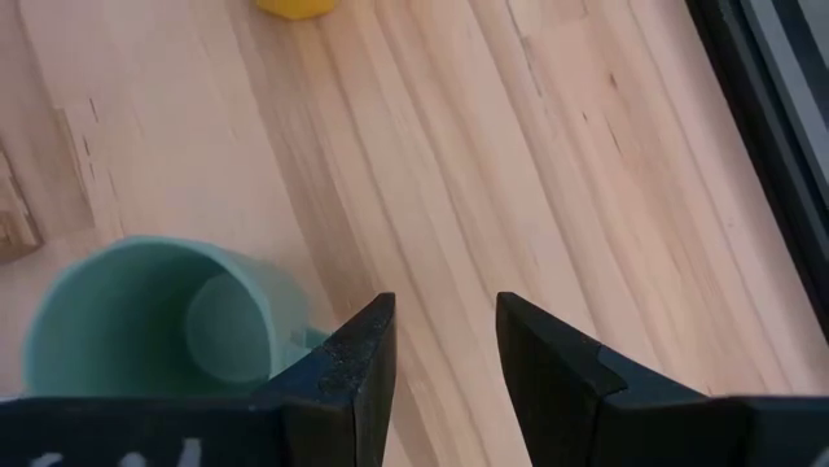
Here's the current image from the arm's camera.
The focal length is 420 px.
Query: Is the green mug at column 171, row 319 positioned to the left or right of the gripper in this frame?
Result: Going by the photo, left.
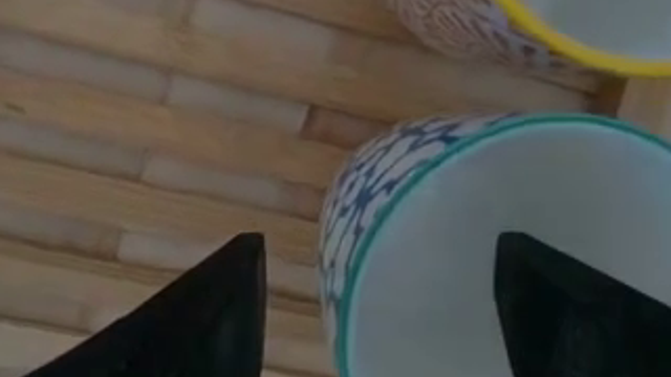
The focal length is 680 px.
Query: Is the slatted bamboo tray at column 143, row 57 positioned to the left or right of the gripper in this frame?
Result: Going by the photo, left.
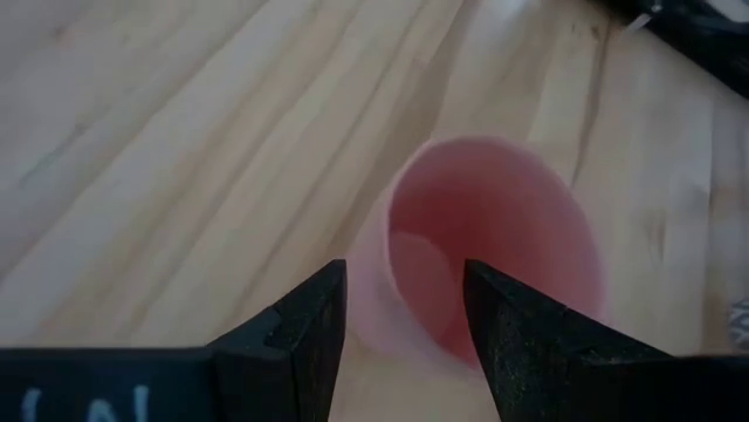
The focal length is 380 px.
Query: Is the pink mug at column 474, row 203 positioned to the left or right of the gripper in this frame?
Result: Going by the photo, right.
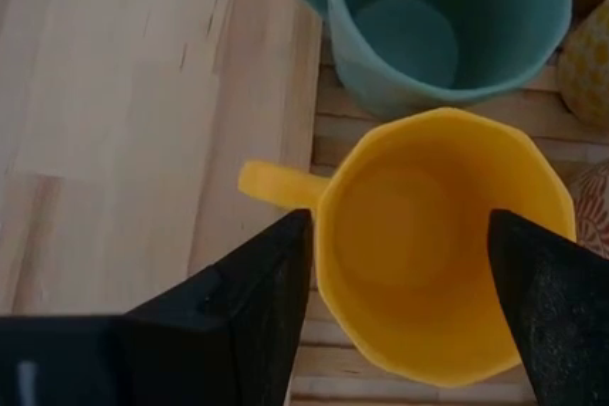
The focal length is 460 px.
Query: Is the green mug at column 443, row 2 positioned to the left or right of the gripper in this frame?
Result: Going by the photo, right.
